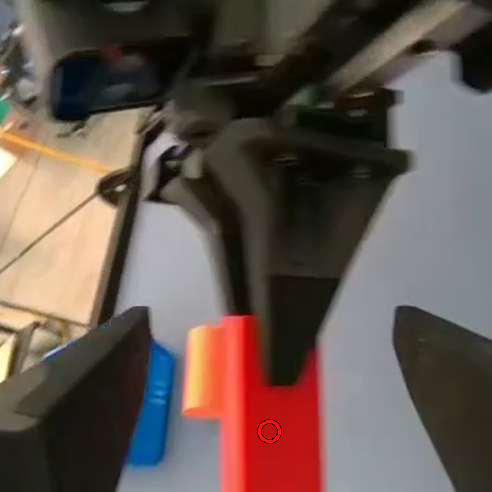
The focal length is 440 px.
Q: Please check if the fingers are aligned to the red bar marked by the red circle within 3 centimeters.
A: no
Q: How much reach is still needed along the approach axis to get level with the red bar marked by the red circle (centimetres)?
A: Looking down the gripper's axis, the fingertips are behind the red bar marked by the red circle by 2.0 centimeters.
